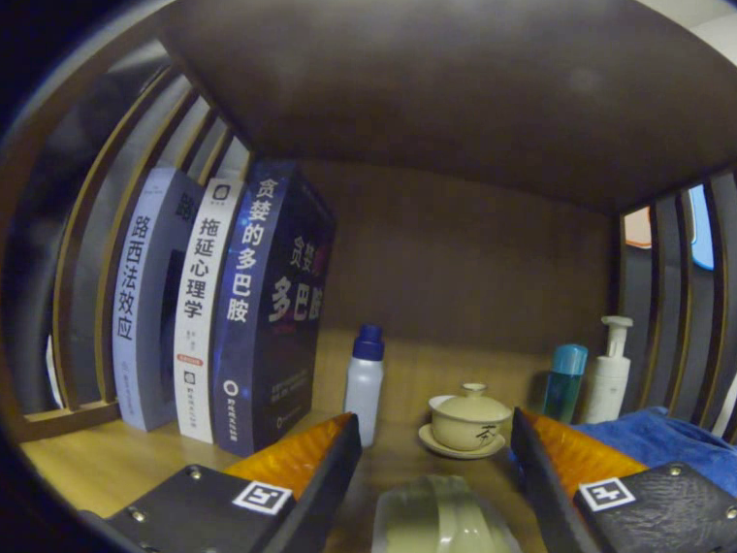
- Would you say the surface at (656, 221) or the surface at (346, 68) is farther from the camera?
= surface at (656, 221)
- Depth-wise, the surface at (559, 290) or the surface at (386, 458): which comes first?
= surface at (386, 458)
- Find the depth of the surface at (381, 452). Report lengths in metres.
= 0.261
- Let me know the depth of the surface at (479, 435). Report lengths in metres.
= 0.236
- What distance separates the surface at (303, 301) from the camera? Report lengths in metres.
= 0.308
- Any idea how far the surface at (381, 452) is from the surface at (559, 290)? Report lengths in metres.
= 0.315
